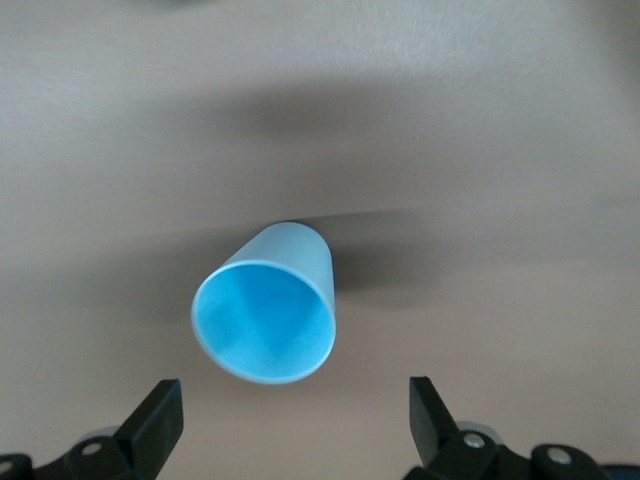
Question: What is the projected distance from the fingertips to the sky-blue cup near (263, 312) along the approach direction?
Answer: about 9.0cm

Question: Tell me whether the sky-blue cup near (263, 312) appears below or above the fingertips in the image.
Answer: above

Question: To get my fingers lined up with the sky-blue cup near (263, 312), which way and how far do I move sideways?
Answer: left by 2.7cm

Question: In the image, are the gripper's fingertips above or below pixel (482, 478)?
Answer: above

